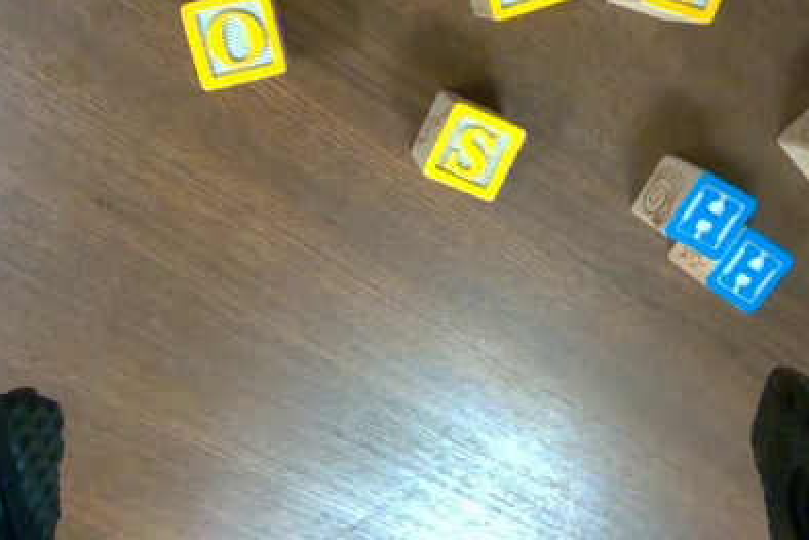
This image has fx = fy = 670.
- Would shifting the gripper slightly rightward, as seen by the camera, bring it nearer to the yellow cube at column 233, row 31?
= no
- If someone named the wrong side of the yellow-faced wooden cube at column 471, row 142 for the yellow cube at column 233, row 31 from the camera's view, which side would a correction say: right or left?
= left
